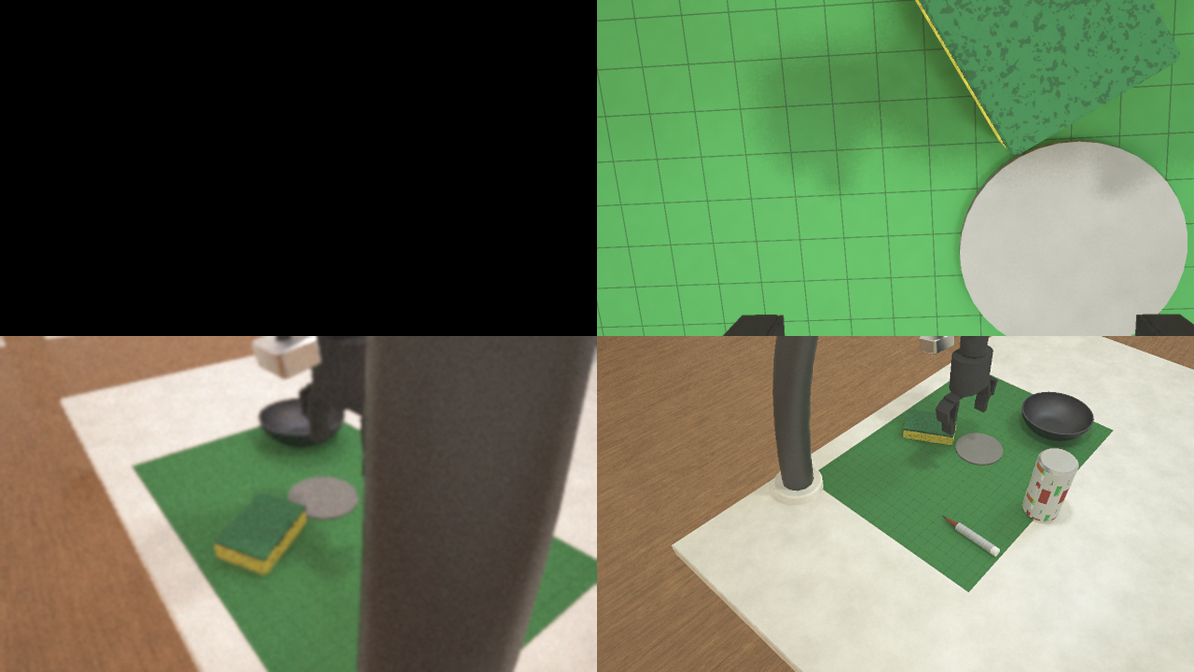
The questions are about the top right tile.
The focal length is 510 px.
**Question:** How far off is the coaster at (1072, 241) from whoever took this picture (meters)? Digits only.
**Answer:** 0.221

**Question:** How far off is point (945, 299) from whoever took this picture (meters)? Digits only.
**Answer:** 0.234

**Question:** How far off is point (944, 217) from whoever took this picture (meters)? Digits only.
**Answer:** 0.226

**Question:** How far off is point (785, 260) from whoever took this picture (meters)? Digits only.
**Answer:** 0.233

